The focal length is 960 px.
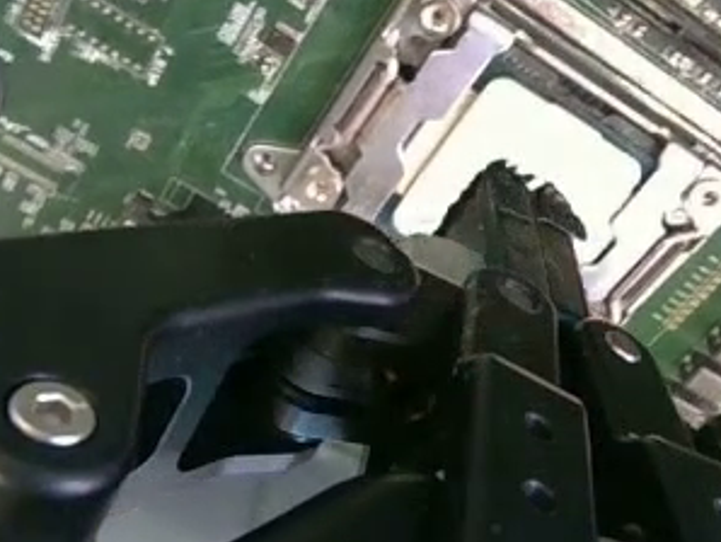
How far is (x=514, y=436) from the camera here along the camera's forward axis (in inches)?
3.43

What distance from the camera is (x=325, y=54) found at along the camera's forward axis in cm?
19.9

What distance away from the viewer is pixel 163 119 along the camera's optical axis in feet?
0.697

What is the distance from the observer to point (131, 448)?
74mm

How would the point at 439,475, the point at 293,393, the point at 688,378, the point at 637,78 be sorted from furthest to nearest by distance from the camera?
the point at 688,378 > the point at 637,78 > the point at 293,393 > the point at 439,475

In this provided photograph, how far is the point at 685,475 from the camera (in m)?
0.093

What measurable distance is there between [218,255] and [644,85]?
123mm

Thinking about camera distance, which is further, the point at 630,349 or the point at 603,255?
the point at 603,255

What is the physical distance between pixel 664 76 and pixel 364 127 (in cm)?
6.2

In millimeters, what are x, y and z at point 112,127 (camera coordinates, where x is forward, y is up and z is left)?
(215, 31, 54)

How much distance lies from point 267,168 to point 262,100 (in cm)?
1.6

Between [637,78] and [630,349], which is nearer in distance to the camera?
[630,349]

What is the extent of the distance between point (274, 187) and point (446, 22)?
5.5 centimetres

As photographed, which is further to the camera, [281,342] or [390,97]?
[390,97]

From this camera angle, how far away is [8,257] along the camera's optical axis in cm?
8.5

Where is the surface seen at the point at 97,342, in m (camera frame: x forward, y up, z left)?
(0.081, -0.006, 0.021)

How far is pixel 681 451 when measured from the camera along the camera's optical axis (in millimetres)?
98

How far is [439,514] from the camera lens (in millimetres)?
81

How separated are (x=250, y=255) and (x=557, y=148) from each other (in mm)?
110

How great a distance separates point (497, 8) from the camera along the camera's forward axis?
0.187 metres

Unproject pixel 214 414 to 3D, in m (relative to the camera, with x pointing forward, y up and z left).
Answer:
(0.106, -0.016, 0.016)

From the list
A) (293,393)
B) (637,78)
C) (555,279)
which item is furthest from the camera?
(637,78)

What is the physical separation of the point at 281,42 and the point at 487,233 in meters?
0.080
